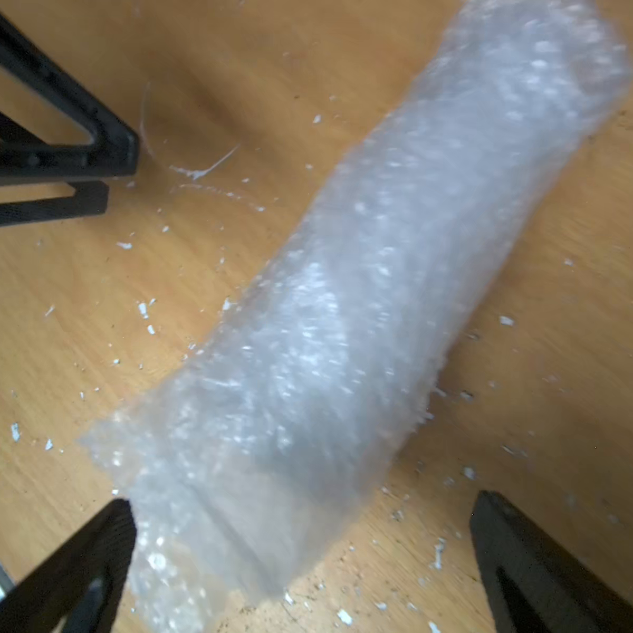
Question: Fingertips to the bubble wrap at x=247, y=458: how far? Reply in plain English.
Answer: That's about 3.8 cm.

